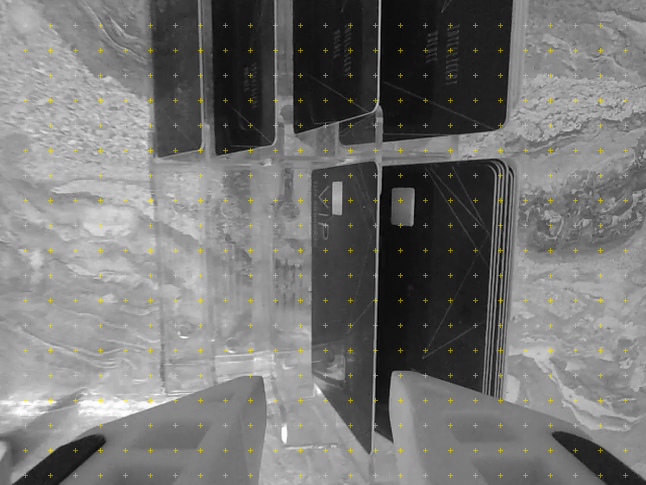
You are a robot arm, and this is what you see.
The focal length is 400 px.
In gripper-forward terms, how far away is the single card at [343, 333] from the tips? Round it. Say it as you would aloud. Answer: three centimetres
